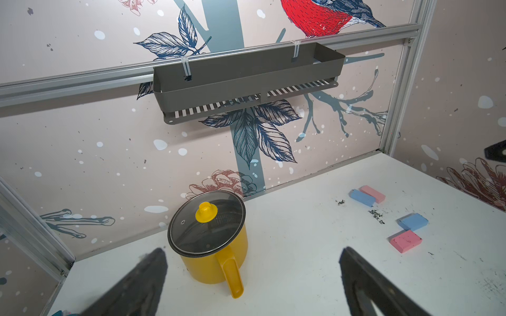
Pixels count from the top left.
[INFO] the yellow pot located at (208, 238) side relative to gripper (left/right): left
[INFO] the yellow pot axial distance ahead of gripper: 182 millimetres
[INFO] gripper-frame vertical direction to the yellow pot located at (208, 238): down
